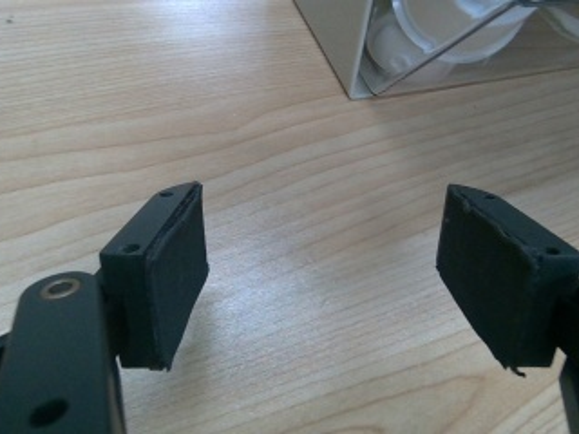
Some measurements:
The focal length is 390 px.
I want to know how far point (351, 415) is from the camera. Around 11.7cm
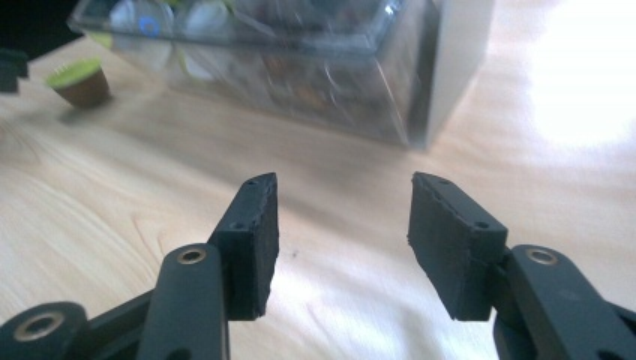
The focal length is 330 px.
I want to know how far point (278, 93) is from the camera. Around 20.9cm
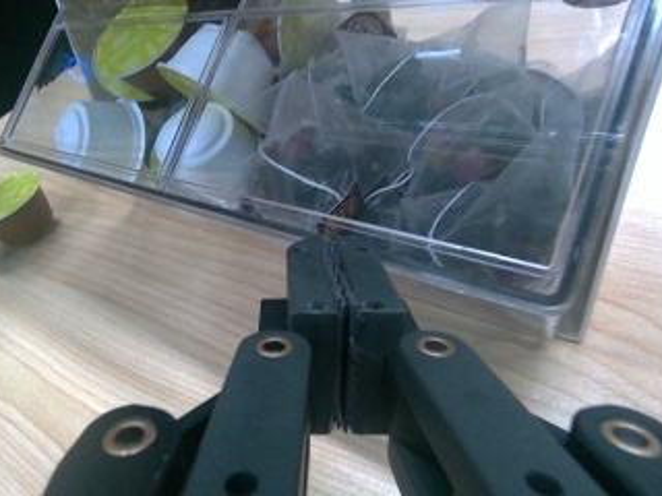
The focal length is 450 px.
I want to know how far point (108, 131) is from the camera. Around 21.8cm
